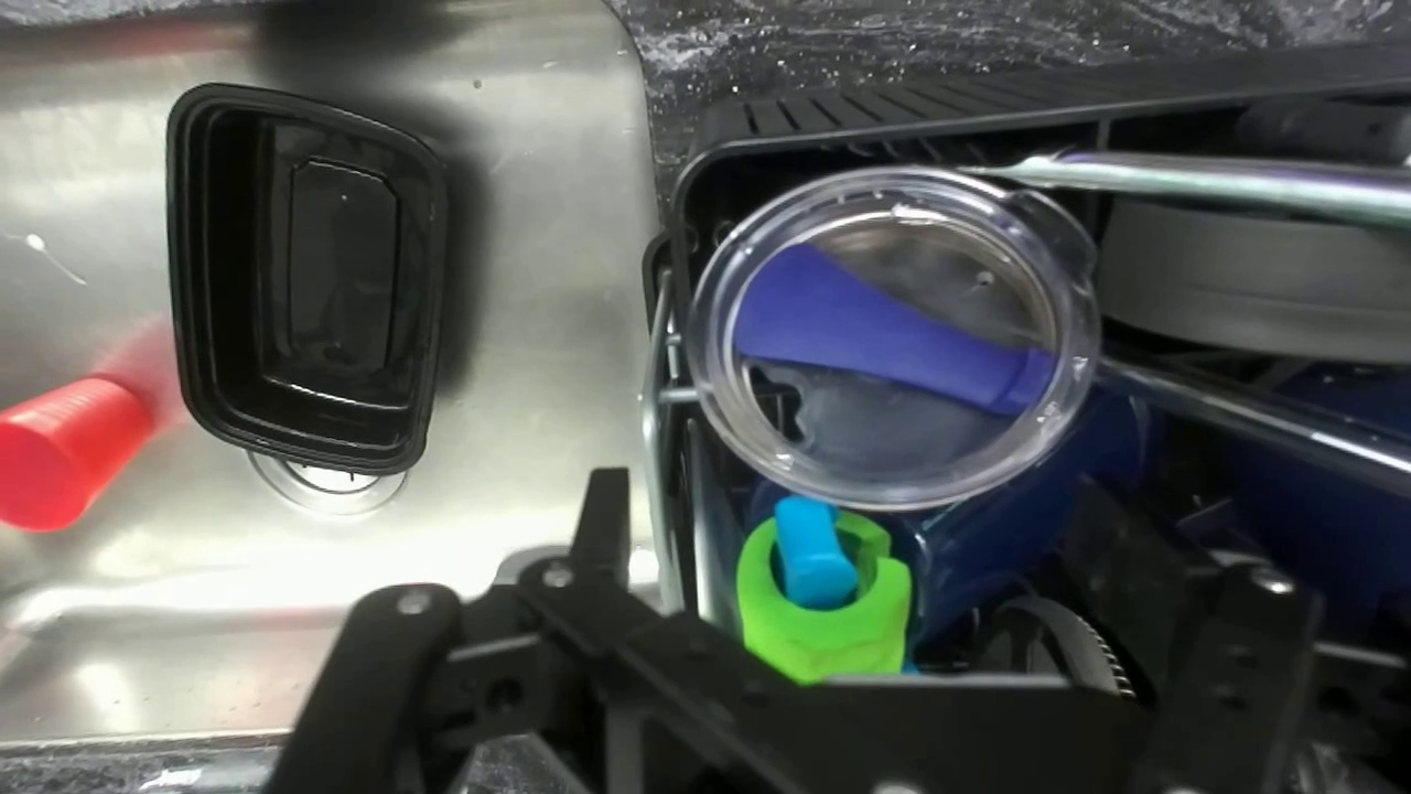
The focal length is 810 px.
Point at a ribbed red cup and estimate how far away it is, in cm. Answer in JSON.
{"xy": [66, 453], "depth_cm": 48.7}
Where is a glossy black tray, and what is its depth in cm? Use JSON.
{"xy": [343, 276], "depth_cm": 51.6}
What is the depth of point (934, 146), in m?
0.18
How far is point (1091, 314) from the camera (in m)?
0.17
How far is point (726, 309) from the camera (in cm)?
19.5
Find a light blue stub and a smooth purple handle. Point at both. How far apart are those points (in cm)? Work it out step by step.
Light blue stub: at (815, 559), depth ≈ 16.1 cm
Smooth purple handle: at (883, 336), depth ≈ 18.3 cm
Gap across the image ≈ 5.0 cm
Depth gap = 18.3 - 16.1 = 2.2 cm
Distance = √(gap across the image² + depth gap²) = √(5.0² + 2.2²) = 5.5 cm
